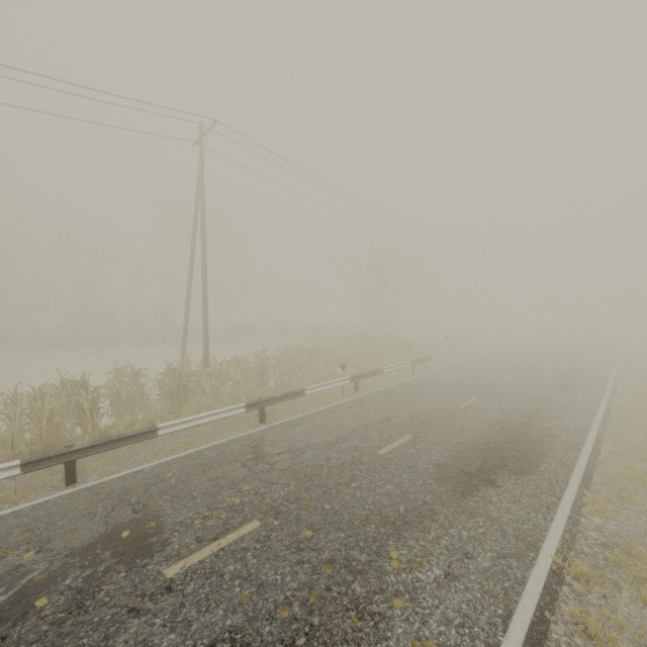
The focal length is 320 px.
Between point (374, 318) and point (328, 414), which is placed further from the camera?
point (374, 318)

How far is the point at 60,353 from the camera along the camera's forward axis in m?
25.1

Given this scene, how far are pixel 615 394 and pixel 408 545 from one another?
14685 millimetres

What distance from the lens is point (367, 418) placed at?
416 inches

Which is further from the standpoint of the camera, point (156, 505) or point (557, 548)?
point (156, 505)

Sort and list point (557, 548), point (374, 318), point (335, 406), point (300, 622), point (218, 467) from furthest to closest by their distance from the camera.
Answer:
1. point (374, 318)
2. point (335, 406)
3. point (218, 467)
4. point (557, 548)
5. point (300, 622)

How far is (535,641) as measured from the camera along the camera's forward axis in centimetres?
385

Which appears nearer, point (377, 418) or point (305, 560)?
point (305, 560)

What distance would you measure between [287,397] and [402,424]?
3878 millimetres

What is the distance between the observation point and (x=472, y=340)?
1233 inches

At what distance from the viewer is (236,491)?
6.45m

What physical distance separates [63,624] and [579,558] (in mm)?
7290

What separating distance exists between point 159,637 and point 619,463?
10.3 meters

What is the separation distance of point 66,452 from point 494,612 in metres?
8.08

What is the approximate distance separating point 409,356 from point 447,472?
1438 centimetres

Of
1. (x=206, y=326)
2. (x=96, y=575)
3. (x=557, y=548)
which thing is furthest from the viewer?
(x=206, y=326)

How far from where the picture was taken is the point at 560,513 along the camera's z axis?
6086 millimetres

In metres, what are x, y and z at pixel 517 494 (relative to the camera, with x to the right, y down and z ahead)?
(3.92, 3.47, 6.56)

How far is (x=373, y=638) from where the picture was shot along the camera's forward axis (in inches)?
147

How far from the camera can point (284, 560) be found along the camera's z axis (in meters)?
4.77
